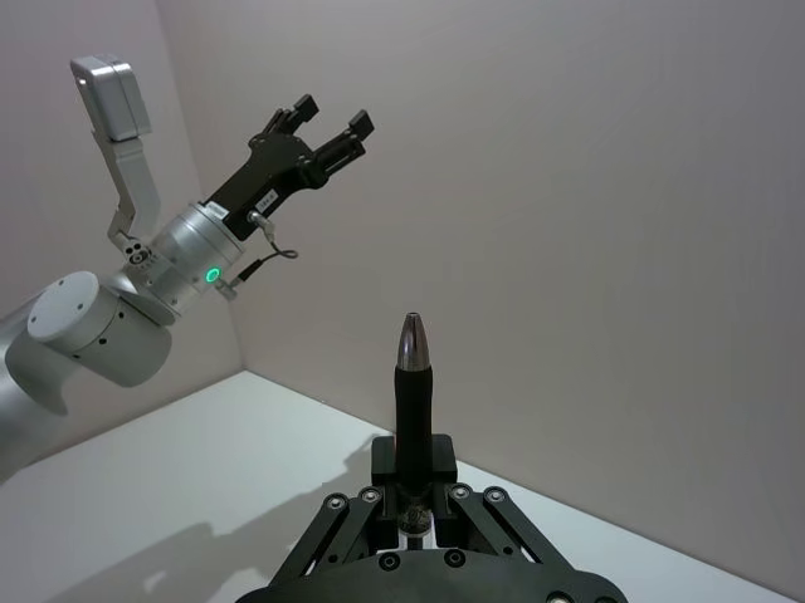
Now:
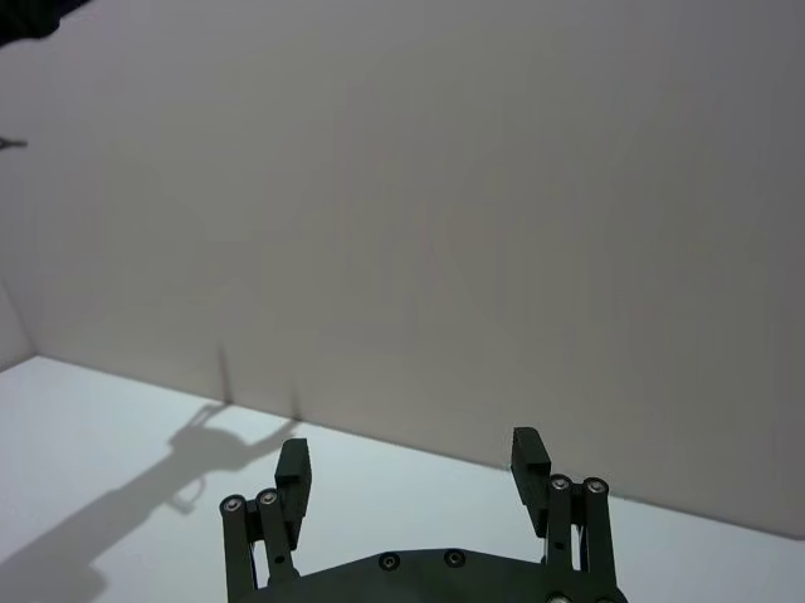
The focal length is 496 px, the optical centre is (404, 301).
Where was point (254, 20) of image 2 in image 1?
[444, 146]
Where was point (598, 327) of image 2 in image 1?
[723, 422]
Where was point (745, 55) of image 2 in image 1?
out of view
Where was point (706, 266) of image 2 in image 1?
out of view
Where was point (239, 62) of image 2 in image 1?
[429, 174]
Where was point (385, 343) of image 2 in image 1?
[521, 405]
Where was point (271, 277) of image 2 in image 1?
[430, 336]
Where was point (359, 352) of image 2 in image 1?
[497, 409]
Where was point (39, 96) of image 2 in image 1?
hidden
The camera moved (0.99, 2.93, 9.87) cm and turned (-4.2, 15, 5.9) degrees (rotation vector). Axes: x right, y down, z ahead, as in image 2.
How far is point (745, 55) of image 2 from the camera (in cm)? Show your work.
In image 1: out of view, so can't triangulate
Estimated depth ≈ 29.3 cm
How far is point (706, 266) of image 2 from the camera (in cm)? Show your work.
In image 1: out of view, so can't triangulate
Estimated depth ≈ 36.0 cm
